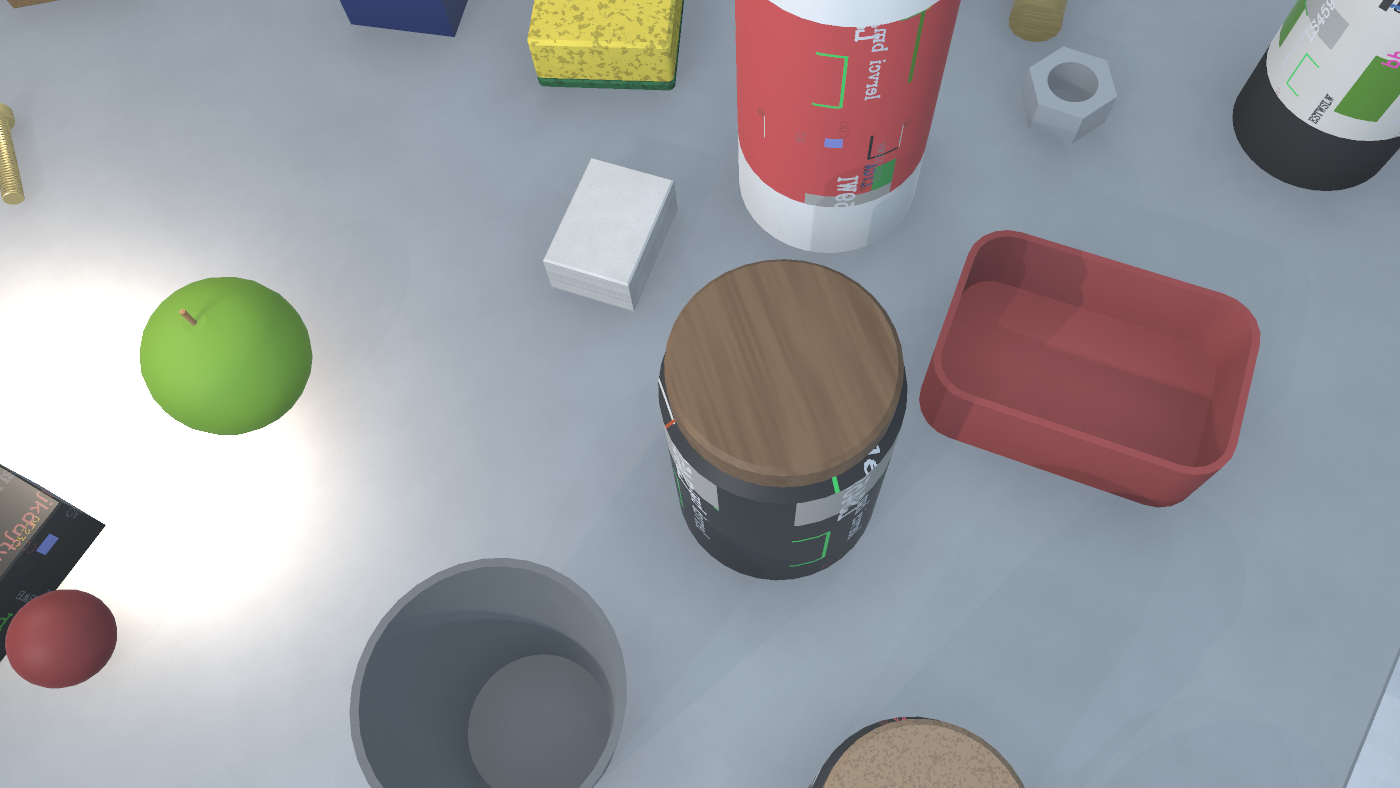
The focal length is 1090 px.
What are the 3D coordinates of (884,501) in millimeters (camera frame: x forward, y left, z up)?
(477, -81, -47)

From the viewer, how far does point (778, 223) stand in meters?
0.519

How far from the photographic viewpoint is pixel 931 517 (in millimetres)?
473

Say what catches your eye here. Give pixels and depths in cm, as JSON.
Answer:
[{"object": "nut", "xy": [1072, 78], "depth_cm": 55.1}, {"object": "ball", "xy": [61, 638], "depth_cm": 43.2}]

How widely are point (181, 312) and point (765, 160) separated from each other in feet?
0.829

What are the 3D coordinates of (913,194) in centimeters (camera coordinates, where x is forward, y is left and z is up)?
(53.0, -10.4, 9.7)

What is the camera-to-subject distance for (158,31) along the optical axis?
1.978ft

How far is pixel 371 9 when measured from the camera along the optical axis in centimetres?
58.3

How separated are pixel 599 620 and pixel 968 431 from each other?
7.66 inches

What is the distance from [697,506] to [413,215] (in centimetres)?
23.7

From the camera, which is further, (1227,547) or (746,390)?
(1227,547)

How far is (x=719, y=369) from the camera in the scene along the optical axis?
361 millimetres

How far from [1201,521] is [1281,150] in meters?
0.188

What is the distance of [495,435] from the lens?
498mm

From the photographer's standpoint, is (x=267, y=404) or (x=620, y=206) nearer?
(x=267, y=404)

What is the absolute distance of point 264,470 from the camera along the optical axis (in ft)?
1.628

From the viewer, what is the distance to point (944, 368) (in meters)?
0.497
